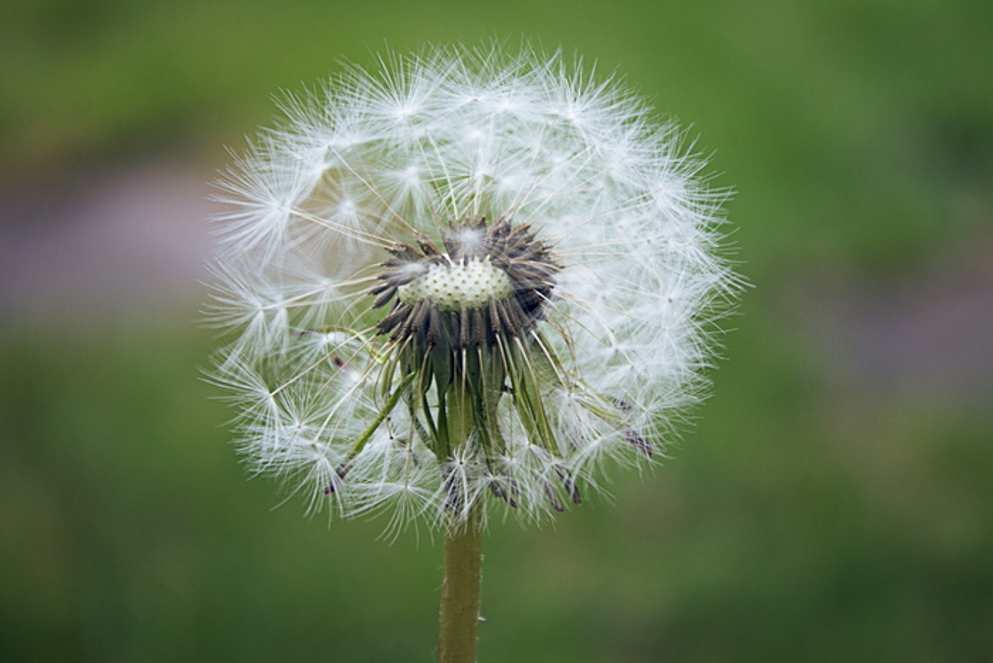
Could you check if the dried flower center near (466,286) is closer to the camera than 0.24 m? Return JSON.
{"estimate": true}
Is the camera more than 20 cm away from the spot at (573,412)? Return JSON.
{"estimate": false}
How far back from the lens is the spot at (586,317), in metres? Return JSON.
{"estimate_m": 0.133}
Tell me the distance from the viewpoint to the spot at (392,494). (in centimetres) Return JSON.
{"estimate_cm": 12.6}
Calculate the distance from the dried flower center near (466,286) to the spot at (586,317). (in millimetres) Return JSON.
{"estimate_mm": 20}
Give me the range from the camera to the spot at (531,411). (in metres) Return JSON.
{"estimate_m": 0.121}
